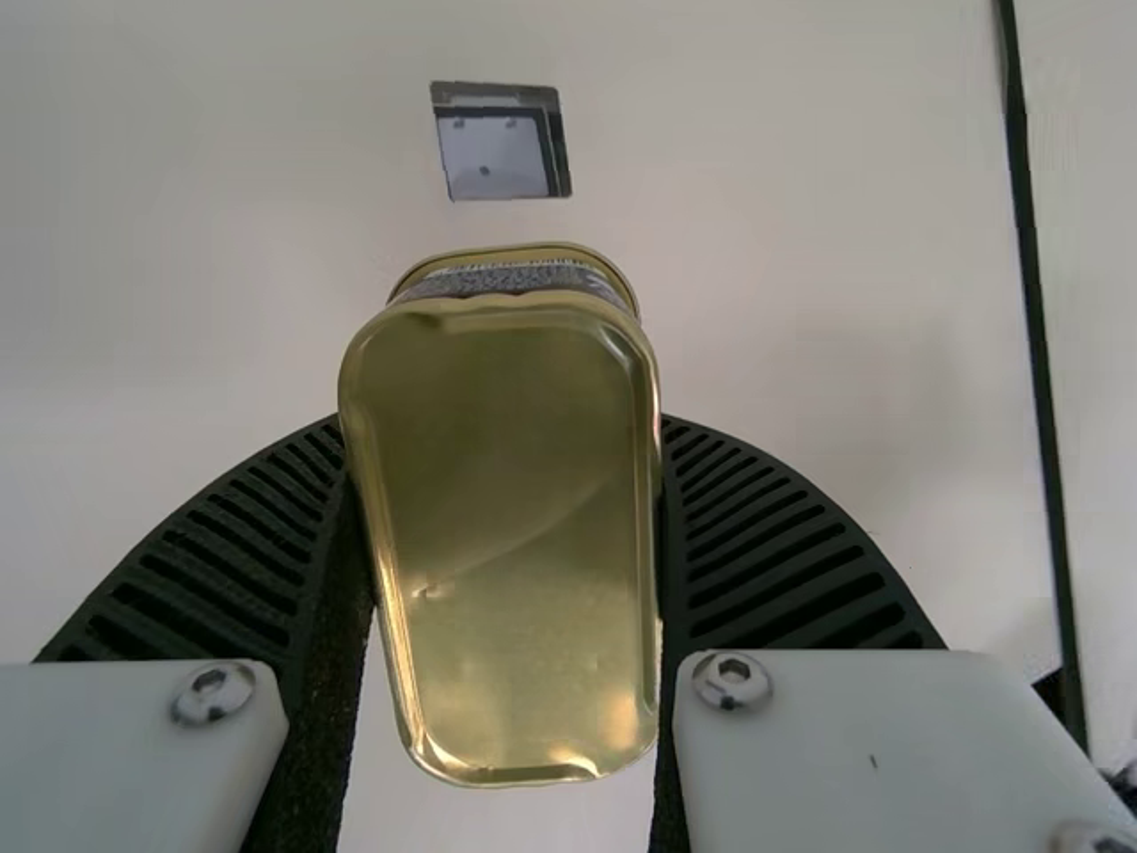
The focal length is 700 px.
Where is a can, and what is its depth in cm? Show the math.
Pixel: (500, 390)
Edges: (368, 529), (654, 503)
Size in the image = sqrt((654 - 368)^2 + (529 - 503)^2) = 287 px
Physical size: about 4.5 cm
Depth = focal length * physical size / size in the image = 700 * 4.5 / 287 = 11.0 cm
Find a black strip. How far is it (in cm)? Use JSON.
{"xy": [1017, 98], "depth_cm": 48.5}
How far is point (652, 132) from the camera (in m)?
0.344
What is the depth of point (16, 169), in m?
0.228
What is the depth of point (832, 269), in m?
0.401
